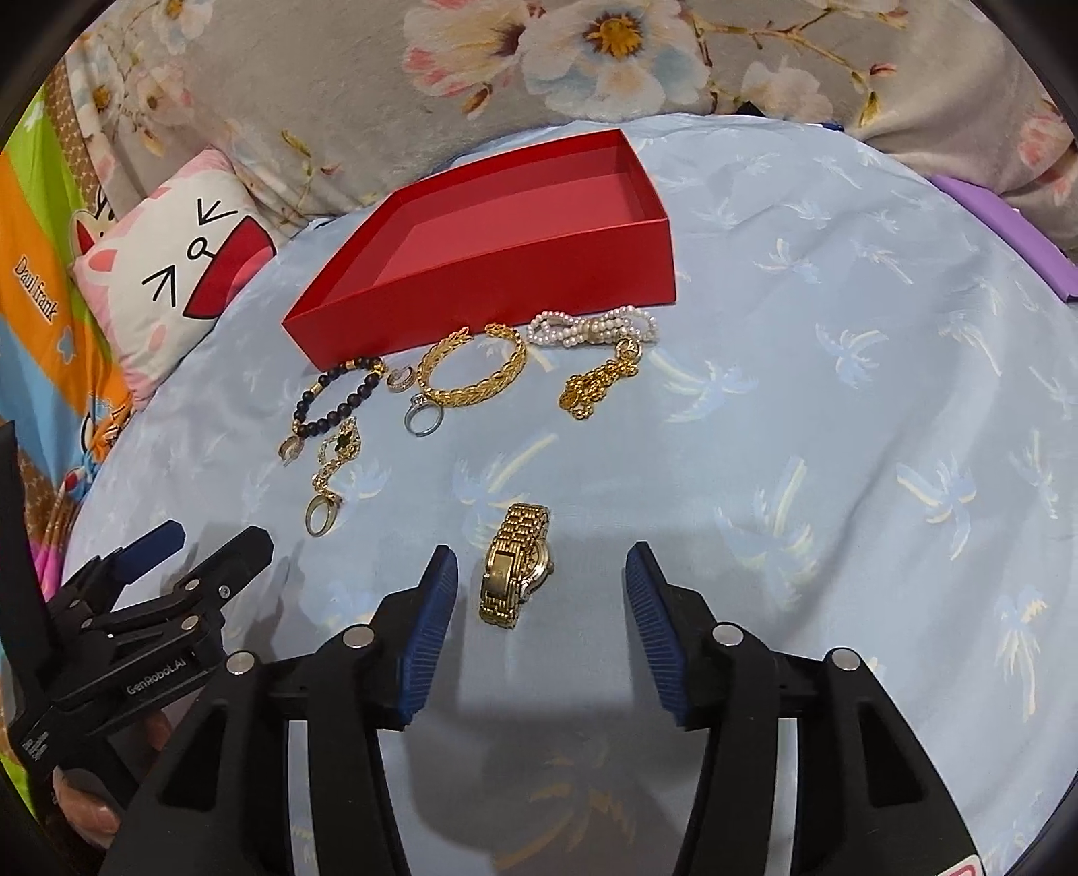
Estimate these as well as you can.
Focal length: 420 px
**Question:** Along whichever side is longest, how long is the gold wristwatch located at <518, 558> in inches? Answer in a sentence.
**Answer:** The longest measurement of the gold wristwatch located at <518, 558> is around 1.7in.

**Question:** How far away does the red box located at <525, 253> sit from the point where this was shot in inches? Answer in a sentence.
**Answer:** The image puts the red box located at <525, 253> at a depth of 7.4in.

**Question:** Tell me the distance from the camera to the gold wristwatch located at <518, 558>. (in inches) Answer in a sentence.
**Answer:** The scene depth at the gold wristwatch located at <518, 558> is 5.0in.

